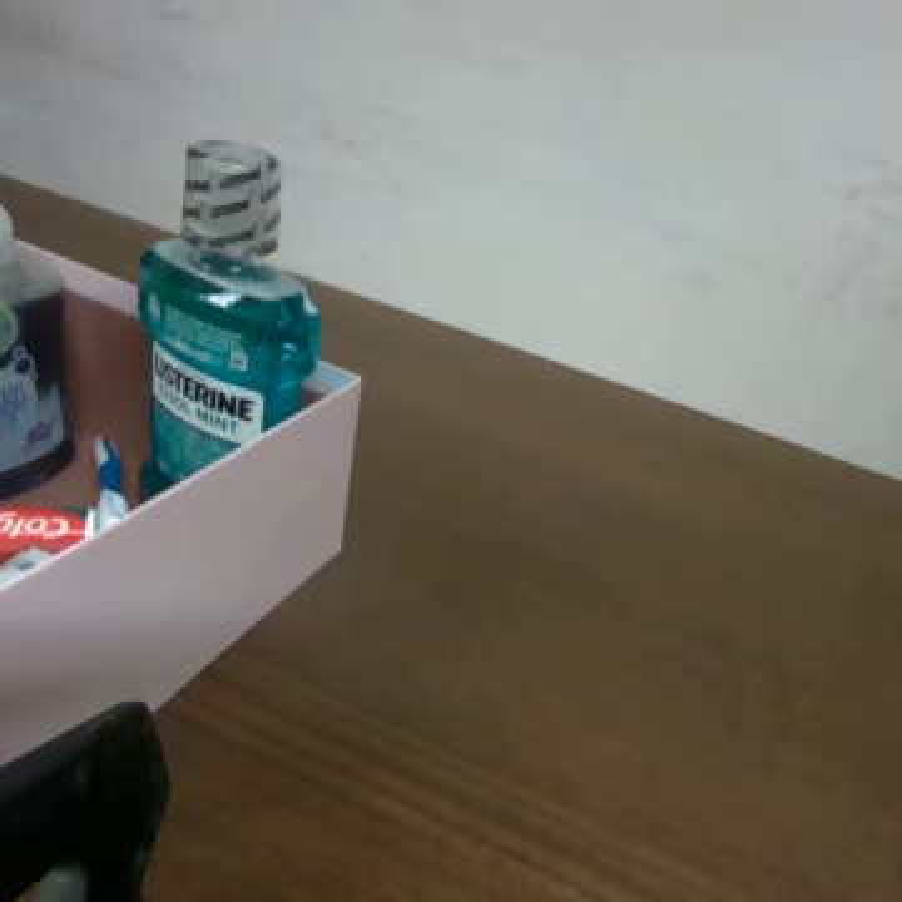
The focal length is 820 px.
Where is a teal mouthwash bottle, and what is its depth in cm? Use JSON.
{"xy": [224, 309], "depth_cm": 29.0}
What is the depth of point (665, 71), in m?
0.547
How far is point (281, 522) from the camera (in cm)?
32.5
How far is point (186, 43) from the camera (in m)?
0.632
